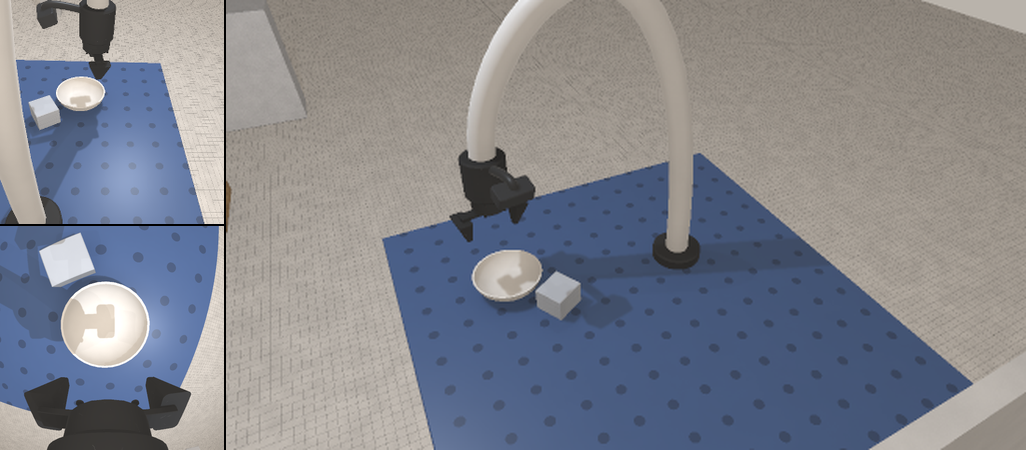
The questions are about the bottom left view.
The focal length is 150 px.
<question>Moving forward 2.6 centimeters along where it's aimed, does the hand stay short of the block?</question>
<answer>yes</answer>
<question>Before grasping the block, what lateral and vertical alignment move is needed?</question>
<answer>left 4.7 centimeters, up 11.8 centimeters</answer>
